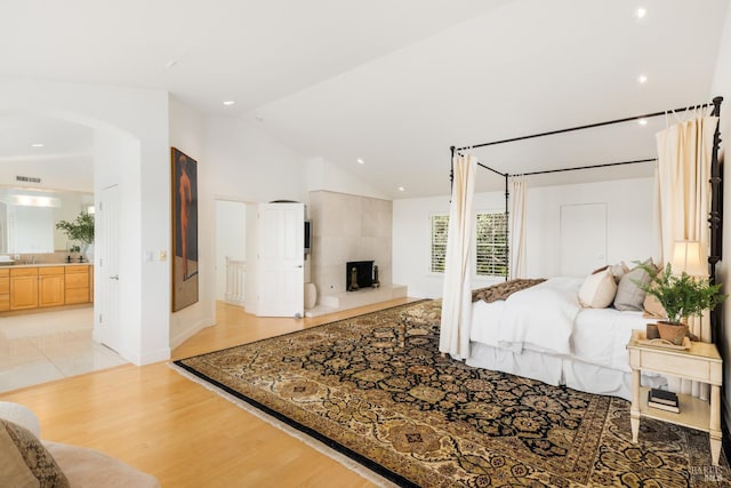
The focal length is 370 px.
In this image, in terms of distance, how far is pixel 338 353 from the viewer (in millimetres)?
4355

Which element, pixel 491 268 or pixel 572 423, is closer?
pixel 572 423

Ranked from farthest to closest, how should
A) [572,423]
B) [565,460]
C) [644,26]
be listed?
1. [644,26]
2. [572,423]
3. [565,460]

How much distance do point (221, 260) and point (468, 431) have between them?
6842 mm

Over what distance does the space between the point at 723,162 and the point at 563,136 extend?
2.47m

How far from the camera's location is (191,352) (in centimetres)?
443

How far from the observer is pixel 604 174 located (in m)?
6.14

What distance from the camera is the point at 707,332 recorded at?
2.58 meters

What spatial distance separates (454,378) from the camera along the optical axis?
11.9ft

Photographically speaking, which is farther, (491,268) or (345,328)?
(491,268)

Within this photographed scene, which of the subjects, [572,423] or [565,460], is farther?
[572,423]

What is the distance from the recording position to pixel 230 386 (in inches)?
133

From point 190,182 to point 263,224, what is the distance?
169cm

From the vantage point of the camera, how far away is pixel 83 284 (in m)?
7.21

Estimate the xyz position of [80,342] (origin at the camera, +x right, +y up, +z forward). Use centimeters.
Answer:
(-372, -128, 486)

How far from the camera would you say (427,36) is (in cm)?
372

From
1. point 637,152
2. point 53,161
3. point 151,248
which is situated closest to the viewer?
point 151,248

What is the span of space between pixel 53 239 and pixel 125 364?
5.12 meters

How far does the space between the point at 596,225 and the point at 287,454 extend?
6.35m

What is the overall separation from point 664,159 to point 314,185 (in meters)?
5.54

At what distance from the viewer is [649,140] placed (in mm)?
4949

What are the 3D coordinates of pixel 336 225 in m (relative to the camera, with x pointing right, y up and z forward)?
(-0.59, 0.37, 7.57)

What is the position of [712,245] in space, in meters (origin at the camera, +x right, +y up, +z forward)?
(2.51, -0.01, 2.70)
